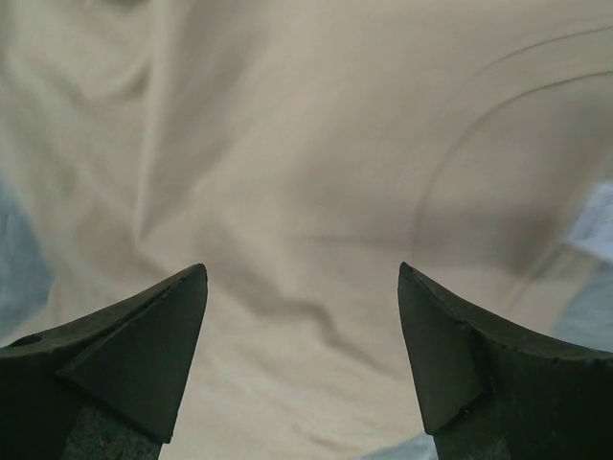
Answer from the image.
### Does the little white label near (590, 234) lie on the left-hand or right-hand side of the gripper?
In the photo, the little white label near (590, 234) is found to the right of the gripper.

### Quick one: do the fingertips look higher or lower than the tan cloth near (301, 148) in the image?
In the image, the fingertips appear lower than the tan cloth near (301, 148).

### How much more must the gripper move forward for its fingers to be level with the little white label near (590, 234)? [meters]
The fingertips would come level with the little white label near (590, 234) after a forward move of 0.030 m.

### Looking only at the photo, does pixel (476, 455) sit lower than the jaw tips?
Yes.

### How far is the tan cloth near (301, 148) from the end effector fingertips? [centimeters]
Straight-line range from the fingertips to the tan cloth near (301, 148): 7.2 cm.

